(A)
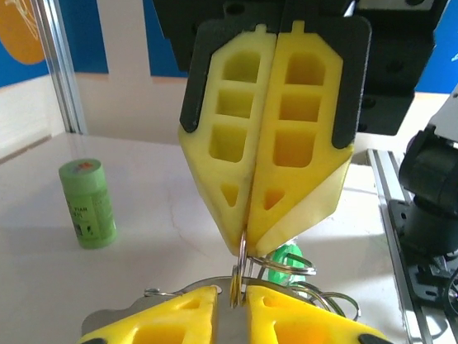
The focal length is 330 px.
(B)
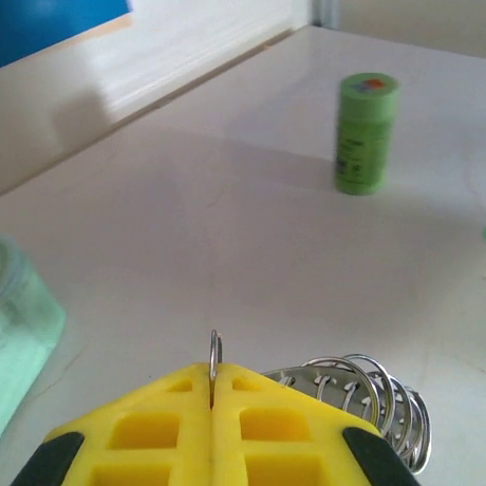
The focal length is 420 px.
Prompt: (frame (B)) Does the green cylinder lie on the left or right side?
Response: right

